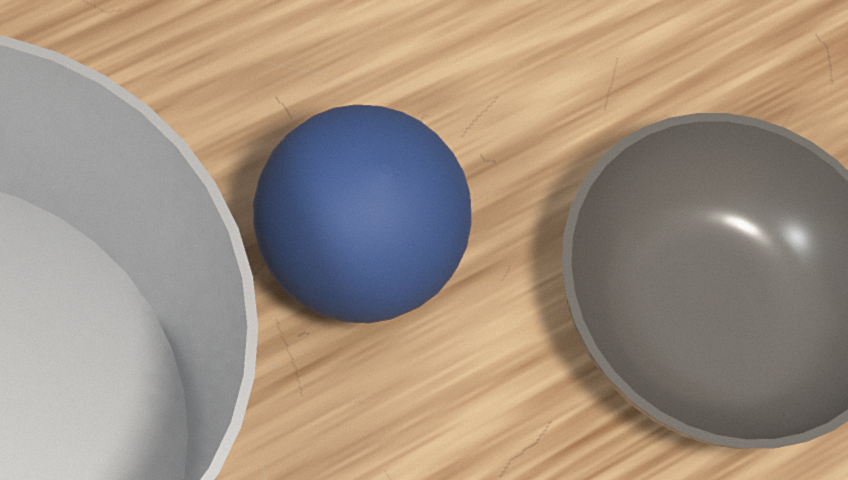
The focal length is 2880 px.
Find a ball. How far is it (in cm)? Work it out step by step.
Location: (362, 213)
Endpoints: (265, 165), (459, 262)
Size in pixels = √((459 − 265)² + (262 − 165)²) = 217 px
Real size ≈ 6.5 cm
Distance = focal length × real size ÷ size in pixels = 2880 × 6.5 ÷ 217 = 86.3 cm
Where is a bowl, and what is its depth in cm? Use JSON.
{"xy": [716, 279], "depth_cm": 93.2}
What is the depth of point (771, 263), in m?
0.938
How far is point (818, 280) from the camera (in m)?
0.934
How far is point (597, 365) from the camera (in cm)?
88.2
